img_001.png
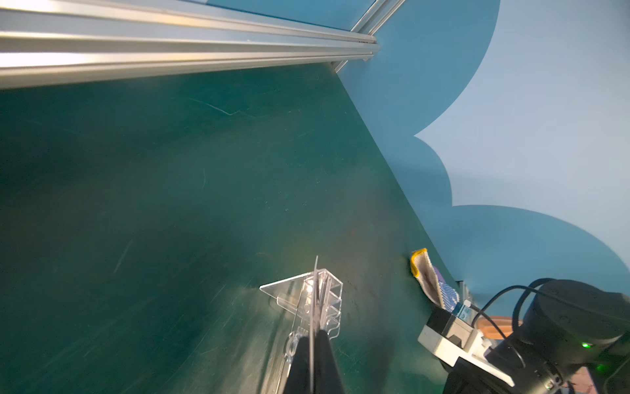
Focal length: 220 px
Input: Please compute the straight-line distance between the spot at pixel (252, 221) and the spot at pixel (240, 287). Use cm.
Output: ~6.8 cm
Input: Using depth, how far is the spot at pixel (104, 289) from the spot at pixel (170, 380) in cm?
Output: ~7.6 cm
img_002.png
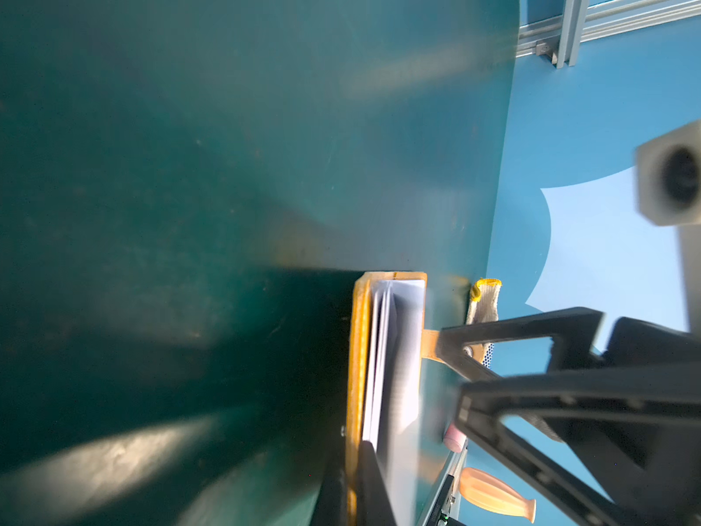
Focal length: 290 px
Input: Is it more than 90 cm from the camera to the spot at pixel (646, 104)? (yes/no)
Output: no
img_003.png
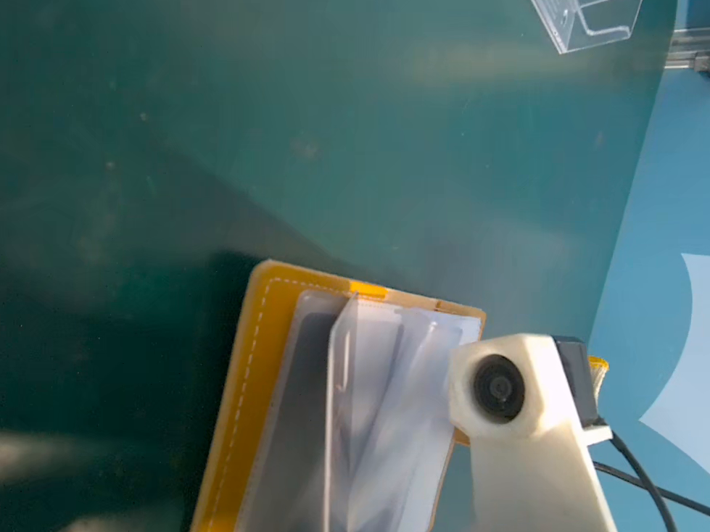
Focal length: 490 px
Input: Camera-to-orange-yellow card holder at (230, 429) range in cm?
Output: ~10.2 cm
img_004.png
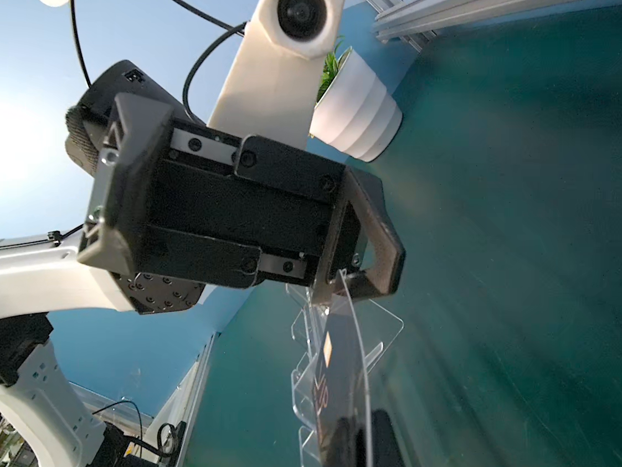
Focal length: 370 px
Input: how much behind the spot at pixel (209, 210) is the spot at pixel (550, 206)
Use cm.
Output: ~4.1 cm
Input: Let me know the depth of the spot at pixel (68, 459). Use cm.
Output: ~55.4 cm
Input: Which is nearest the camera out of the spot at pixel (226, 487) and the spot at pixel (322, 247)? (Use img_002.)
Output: the spot at pixel (226, 487)
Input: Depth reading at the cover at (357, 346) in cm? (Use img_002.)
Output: ~9.7 cm
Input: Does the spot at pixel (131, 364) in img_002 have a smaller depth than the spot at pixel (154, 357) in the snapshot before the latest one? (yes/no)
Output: yes
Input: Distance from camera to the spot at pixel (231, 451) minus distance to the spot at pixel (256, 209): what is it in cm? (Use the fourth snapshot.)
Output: ~27.9 cm
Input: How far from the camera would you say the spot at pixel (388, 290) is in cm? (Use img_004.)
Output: ~12.4 cm
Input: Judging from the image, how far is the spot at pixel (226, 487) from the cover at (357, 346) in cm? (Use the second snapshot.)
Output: ~5.6 cm
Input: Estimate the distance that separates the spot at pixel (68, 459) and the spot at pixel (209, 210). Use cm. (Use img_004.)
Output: ~55.0 cm
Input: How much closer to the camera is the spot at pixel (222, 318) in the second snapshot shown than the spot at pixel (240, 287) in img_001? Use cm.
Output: 13.7 cm
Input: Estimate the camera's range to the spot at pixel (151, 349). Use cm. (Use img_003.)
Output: ~8.8 cm
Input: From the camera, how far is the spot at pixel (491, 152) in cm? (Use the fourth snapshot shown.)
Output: ~30.4 cm
